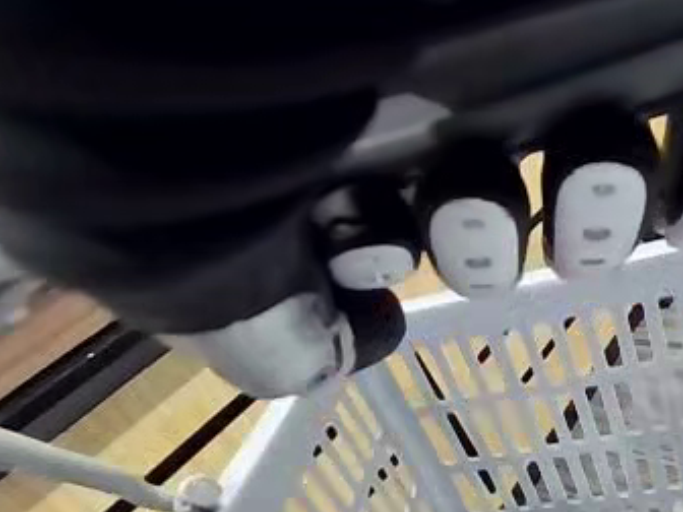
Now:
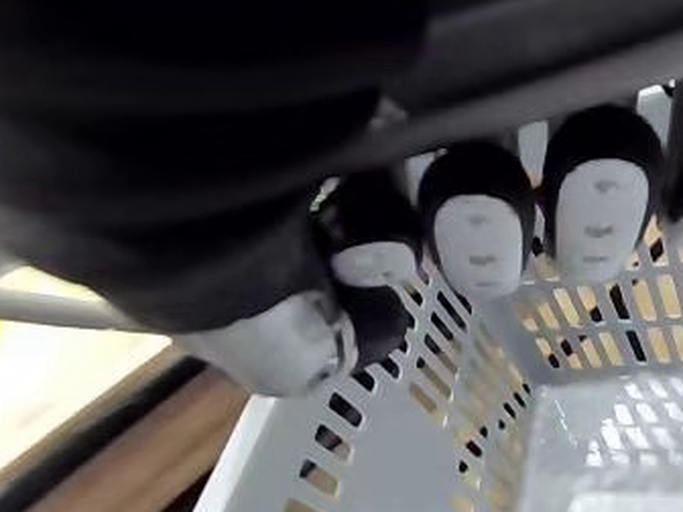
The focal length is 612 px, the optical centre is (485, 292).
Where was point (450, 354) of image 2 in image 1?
hidden
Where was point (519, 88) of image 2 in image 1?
on the gripper
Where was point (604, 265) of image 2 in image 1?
on the gripper
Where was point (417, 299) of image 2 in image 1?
hidden
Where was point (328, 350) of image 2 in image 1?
on the gripper
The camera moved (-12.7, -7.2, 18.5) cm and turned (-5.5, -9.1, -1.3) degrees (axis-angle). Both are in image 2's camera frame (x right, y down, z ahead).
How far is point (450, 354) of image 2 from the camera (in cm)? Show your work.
In image 1: hidden, so can't triangulate
Estimated depth ≈ 32.3 cm
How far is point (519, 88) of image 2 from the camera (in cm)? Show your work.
In image 1: it moves with the camera, so can't triangulate
Estimated depth ≈ 6.5 cm
